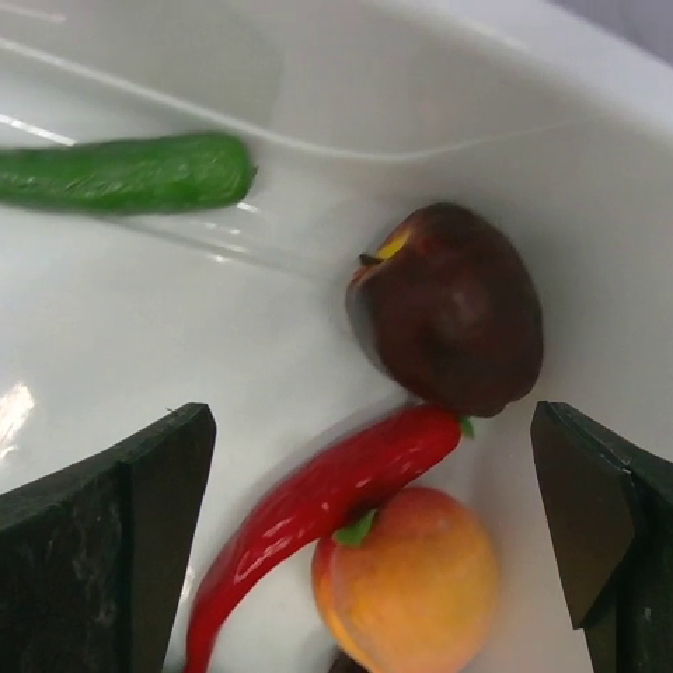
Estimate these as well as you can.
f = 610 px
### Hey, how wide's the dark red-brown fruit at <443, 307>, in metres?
0.081 meters

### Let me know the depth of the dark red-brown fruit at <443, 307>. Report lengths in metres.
0.210 meters

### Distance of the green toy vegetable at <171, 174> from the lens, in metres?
0.212 meters

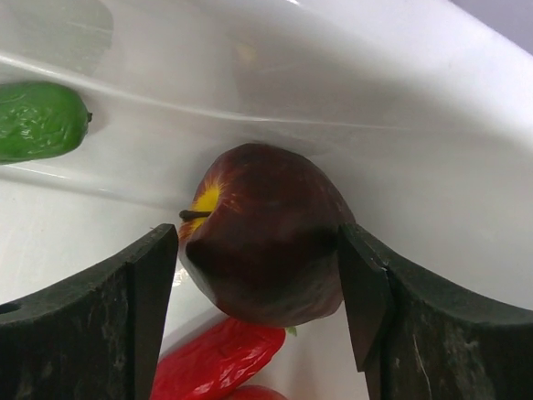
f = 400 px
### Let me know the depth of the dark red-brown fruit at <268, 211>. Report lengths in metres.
0.133 meters

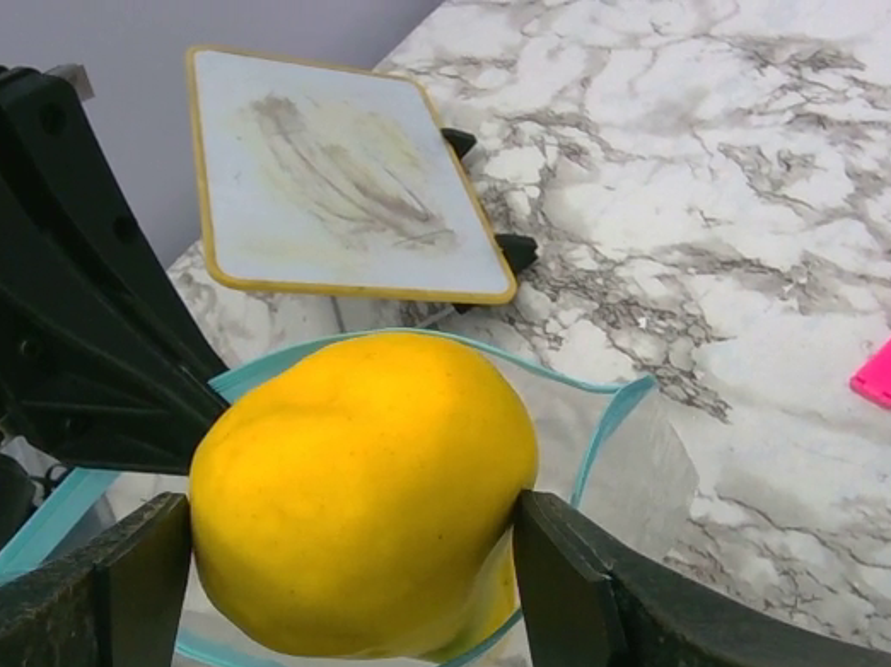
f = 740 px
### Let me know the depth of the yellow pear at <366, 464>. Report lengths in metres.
0.125 meters

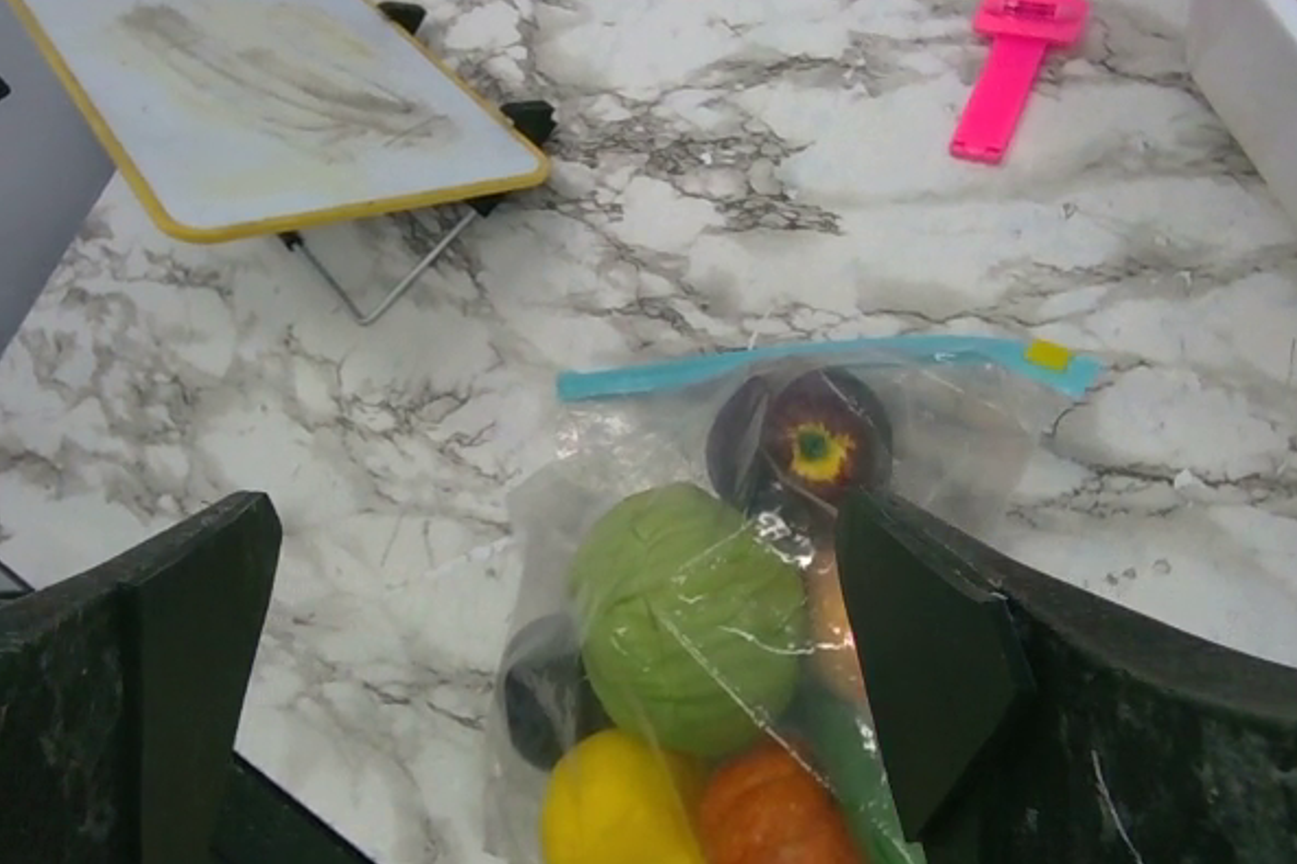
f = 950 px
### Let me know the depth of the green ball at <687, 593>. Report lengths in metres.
0.333 meters

